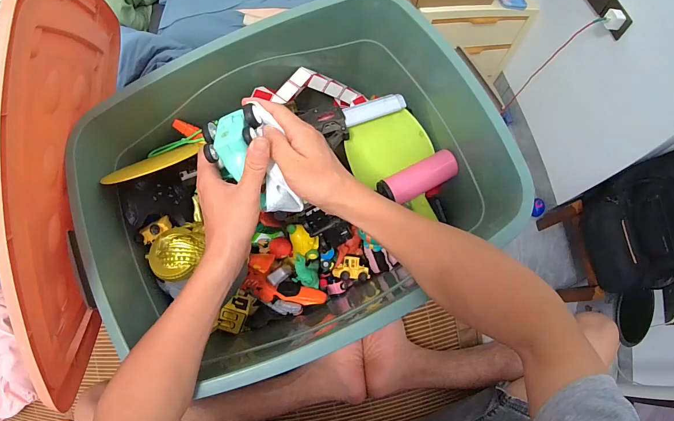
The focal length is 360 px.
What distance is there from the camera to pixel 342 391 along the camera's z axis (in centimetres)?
52.9

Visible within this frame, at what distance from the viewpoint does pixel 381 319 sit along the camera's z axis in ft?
1.145

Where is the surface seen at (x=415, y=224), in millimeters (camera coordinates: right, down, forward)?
(70, 13, 312)

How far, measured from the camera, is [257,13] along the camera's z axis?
60.1 centimetres

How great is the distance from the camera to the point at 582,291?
71.9 cm

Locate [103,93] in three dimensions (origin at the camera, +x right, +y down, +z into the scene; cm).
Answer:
(-36.9, -18.4, 45.5)

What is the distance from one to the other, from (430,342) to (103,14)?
75.6 cm

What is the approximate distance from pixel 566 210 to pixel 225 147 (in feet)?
2.784

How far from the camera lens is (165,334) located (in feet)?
0.919

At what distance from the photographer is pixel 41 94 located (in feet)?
0.817

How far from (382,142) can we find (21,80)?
45.5 centimetres

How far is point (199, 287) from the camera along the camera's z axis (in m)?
0.301

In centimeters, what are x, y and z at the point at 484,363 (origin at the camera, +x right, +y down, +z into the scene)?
(24.9, 25.3, 51.1)

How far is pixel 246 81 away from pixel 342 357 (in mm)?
459

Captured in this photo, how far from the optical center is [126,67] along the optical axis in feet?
1.685

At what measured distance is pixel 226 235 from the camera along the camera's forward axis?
30.9cm
